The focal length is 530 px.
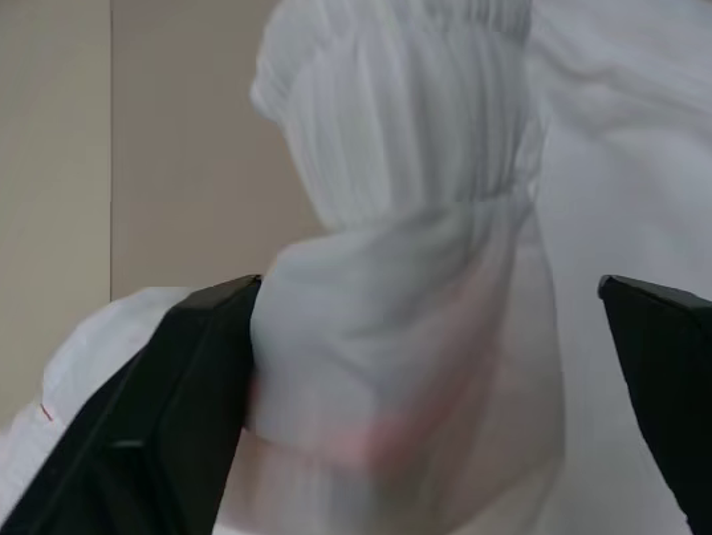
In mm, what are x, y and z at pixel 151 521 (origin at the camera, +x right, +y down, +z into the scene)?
(-26, 32, 67)

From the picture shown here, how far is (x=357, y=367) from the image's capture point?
8.4cm

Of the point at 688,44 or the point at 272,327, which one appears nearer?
the point at 272,327

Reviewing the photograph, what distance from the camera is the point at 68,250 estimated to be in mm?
338

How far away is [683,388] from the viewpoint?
0.245 feet

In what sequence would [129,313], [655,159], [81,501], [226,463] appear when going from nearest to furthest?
[81,501]
[226,463]
[129,313]
[655,159]

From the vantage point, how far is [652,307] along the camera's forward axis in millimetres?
84

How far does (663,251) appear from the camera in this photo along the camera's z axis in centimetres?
18.1

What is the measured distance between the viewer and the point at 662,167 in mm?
192

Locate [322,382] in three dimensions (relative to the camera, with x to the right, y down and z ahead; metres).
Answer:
(-0.005, 0.018, 0.084)

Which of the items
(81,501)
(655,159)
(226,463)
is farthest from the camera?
(655,159)

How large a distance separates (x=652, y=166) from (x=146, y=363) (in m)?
0.19

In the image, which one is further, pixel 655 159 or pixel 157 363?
pixel 655 159

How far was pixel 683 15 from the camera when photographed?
20.0 cm

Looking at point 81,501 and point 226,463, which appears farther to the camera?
point 226,463

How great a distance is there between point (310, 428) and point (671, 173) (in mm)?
175

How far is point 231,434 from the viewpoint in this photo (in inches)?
3.17

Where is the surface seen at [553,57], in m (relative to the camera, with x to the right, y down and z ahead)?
(0.084, -0.090, 0.219)

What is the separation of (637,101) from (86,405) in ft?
0.71

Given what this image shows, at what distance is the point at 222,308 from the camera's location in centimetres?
7.9

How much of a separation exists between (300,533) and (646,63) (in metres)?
0.22
